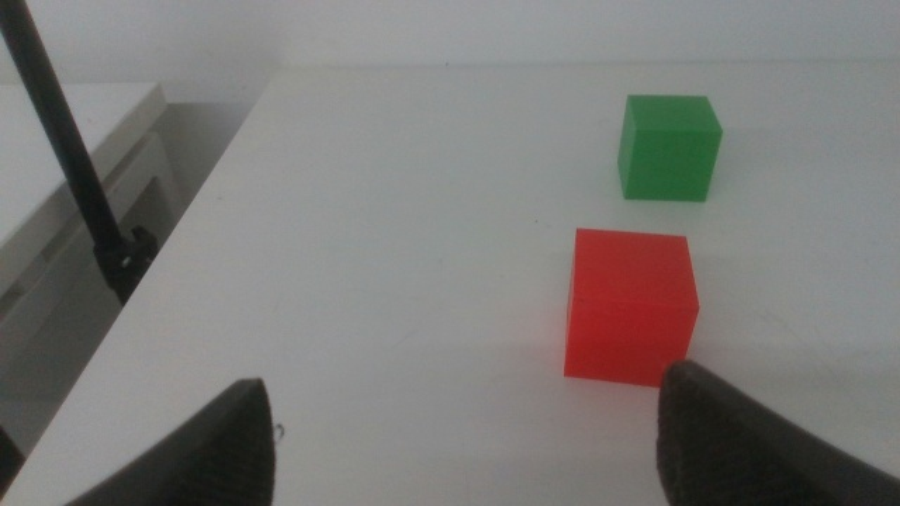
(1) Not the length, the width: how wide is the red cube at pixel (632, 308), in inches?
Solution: 2.1 in
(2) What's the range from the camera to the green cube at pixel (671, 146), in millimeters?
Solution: 393 mm
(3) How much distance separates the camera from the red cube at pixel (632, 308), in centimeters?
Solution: 26.8 cm
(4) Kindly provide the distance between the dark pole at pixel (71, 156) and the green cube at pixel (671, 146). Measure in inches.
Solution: 14.6 in
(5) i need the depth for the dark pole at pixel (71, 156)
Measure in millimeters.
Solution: 396 mm
